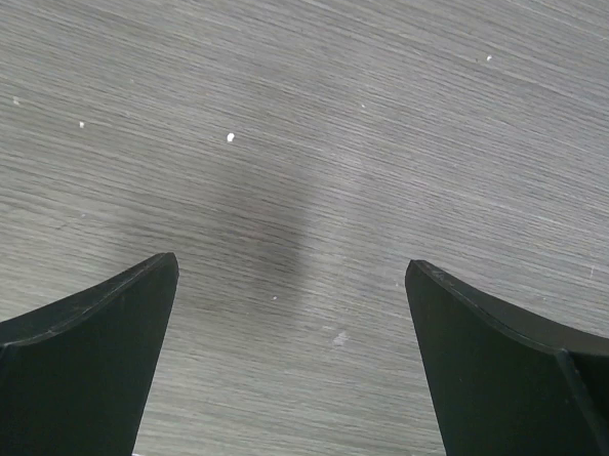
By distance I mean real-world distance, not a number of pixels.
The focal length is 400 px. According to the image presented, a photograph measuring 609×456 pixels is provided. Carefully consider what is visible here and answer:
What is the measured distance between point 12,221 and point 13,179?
23 millimetres

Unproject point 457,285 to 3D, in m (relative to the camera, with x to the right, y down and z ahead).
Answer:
(0.044, 0.016, 0.115)

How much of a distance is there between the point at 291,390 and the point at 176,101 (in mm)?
181

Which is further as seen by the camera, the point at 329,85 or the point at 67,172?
the point at 329,85

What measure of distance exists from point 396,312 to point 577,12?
9.17 inches

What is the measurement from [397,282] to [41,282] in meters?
0.204

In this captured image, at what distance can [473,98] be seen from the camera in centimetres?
25.5

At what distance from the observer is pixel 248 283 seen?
0.234 meters

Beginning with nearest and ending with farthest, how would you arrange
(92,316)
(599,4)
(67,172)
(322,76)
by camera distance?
1. (92,316)
2. (67,172)
3. (322,76)
4. (599,4)

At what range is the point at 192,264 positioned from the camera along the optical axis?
228 mm

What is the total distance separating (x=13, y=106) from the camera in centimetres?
20.8

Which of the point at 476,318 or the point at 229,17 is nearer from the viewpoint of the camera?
the point at 476,318

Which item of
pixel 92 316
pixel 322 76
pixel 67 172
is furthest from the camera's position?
pixel 322 76

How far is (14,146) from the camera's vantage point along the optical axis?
0.686 ft

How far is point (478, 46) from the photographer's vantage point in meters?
0.255

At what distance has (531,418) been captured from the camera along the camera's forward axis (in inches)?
2.89

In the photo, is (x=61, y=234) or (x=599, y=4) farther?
(x=599, y=4)

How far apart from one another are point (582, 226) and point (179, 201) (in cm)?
26.4

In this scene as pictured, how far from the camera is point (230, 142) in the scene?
0.229m

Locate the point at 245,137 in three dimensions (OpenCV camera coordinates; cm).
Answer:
(-3.4, -5.2, 23.1)

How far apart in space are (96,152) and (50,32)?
6.8 centimetres

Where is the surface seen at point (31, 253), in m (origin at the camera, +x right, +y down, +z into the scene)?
(-0.148, 0.014, 0.213)

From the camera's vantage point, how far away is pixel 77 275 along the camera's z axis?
21.7 cm
